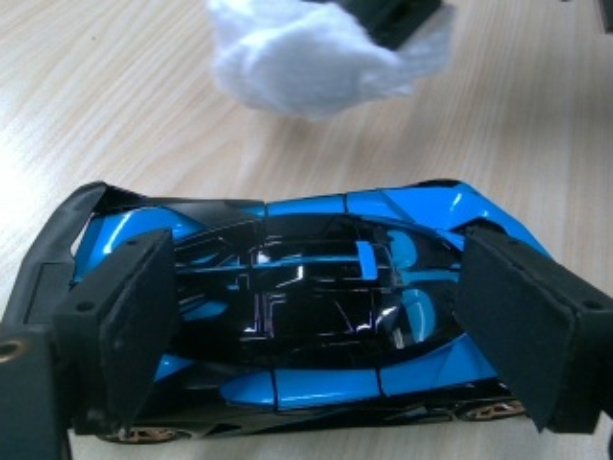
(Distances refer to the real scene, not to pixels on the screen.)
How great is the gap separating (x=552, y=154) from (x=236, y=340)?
157mm

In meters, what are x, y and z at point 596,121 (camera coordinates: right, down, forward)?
(0.127, -0.048, 0.191)

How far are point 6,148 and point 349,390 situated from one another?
18.0 cm

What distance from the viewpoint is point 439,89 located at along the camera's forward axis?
0.669 ft

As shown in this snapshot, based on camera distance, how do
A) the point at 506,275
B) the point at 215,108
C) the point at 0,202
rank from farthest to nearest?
the point at 215,108 > the point at 0,202 > the point at 506,275

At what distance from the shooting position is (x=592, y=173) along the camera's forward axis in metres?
0.172

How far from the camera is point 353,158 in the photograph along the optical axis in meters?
0.175

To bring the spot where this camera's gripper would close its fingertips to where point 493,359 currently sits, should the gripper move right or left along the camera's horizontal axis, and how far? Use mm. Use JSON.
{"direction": "right", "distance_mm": 33}

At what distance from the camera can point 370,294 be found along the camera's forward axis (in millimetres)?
101

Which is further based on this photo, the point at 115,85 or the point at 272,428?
the point at 115,85

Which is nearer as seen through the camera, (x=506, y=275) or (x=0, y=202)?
(x=506, y=275)

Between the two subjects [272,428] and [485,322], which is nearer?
[485,322]

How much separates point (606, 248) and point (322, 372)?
0.386 ft

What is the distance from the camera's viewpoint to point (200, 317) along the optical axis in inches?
3.60

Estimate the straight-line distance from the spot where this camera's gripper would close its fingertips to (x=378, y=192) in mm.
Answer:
32

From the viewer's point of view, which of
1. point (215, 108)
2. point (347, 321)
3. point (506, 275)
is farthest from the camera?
point (215, 108)

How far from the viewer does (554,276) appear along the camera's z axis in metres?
0.069

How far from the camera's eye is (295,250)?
0.100 meters

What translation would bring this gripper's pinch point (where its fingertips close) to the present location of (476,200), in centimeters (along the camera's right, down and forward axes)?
(4.6, -1.6, 0.7)

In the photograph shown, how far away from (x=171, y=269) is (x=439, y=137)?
13.7 cm

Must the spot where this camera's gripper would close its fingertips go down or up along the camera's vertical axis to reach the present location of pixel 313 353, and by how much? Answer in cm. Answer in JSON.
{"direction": "down", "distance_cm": 2.0}

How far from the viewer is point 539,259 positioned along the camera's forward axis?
0.076 meters

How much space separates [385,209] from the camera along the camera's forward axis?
0.127 metres

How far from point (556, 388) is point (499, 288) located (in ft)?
0.066

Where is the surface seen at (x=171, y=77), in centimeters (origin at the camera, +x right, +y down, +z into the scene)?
(-7.0, -7.8, 20.8)

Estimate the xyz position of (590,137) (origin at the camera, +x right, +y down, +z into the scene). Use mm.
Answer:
(121, -40, 185)

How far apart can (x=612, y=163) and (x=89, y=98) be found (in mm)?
234
